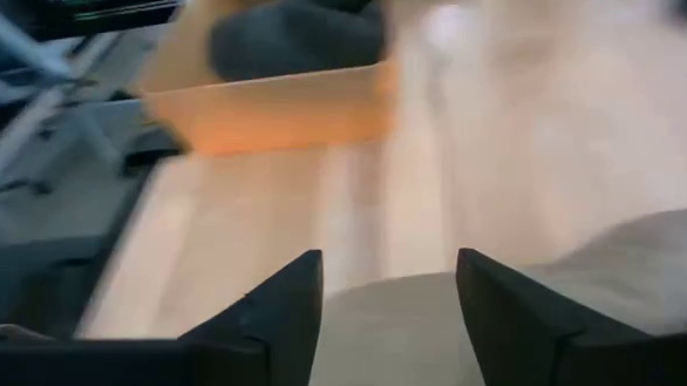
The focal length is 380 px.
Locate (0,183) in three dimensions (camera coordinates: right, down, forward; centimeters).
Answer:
(-155.3, -4.2, 172.4)

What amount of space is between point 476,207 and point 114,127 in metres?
2.05

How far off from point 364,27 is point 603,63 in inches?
7.60

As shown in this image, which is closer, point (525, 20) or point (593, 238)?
point (593, 238)

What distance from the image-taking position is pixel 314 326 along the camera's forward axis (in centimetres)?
9.1

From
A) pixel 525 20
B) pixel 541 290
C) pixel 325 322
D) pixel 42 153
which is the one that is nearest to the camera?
pixel 541 290

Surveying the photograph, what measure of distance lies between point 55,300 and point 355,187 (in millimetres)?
200

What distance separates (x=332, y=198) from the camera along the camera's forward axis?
26.2 centimetres

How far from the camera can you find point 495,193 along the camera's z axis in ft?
0.79

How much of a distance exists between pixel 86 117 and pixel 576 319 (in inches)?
83.01

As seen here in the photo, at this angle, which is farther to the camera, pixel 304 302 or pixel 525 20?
pixel 525 20

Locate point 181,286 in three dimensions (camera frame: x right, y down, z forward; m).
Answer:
(-0.102, 0.059, 0.238)

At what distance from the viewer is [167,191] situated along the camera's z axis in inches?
11.58

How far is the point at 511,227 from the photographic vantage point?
0.22 m

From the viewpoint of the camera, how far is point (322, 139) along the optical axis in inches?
11.52

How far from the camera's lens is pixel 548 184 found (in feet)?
0.78

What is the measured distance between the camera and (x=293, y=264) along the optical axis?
0.309 feet

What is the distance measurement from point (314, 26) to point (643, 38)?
0.27m

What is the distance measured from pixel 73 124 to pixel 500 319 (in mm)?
2175

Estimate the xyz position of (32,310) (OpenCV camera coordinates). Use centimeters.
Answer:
(-17.3, 6.5, 21.0)

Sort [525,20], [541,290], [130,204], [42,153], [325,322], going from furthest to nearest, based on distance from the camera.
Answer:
1. [42,153]
2. [525,20]
3. [130,204]
4. [325,322]
5. [541,290]

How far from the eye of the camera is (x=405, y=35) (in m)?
0.37
